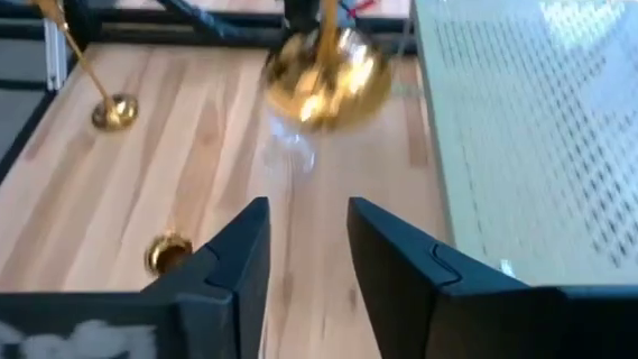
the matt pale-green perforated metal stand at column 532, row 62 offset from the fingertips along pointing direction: 25 centimeters
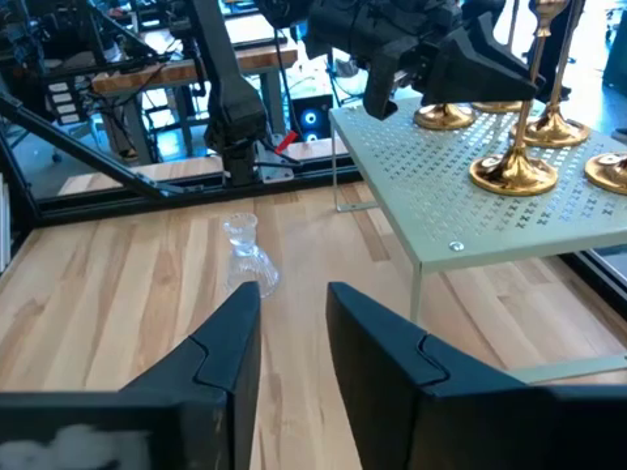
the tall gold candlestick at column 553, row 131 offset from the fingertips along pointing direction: 31 centimeters
